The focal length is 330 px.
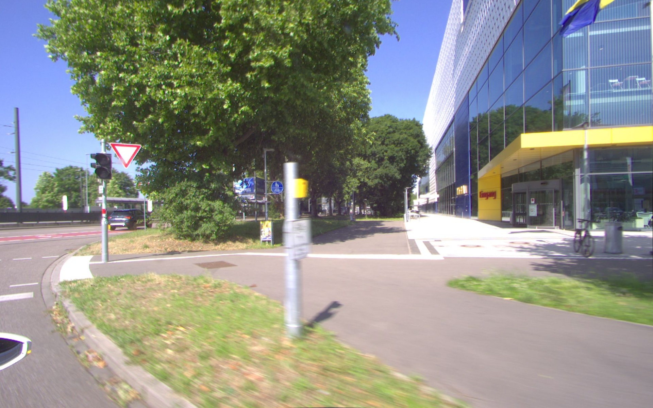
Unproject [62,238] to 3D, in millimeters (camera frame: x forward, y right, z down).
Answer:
(16687, -13228, 1378)

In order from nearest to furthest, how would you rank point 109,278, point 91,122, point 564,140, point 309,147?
point 109,278, point 91,122, point 564,140, point 309,147

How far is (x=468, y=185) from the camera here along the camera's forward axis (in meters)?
42.1

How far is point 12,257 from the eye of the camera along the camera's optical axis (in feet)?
34.8

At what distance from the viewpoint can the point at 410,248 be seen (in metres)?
13.4

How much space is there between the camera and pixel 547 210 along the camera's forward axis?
2260 centimetres

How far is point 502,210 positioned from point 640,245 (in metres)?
19.7

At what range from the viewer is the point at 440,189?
72.7 metres

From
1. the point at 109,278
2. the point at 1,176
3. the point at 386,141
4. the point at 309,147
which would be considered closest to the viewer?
the point at 109,278

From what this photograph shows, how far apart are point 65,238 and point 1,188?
60796 mm

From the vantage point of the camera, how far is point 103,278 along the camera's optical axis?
710 centimetres

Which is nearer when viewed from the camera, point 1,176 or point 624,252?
point 624,252

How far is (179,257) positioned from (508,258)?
10.4 m

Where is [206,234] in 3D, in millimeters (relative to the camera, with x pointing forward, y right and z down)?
(15091, -5440, 1062)

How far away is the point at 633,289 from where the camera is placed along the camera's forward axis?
607 cm

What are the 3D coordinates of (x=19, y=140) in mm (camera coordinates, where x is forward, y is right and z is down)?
(25814, -23780, -5185)

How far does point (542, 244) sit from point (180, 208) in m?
15.5

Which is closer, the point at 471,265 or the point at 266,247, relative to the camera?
the point at 471,265

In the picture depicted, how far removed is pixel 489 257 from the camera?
10.5 meters

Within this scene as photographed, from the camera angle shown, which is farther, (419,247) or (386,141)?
(386,141)

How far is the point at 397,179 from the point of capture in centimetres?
5760

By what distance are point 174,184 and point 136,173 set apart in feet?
8.49

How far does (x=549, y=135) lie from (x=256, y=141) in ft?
53.2
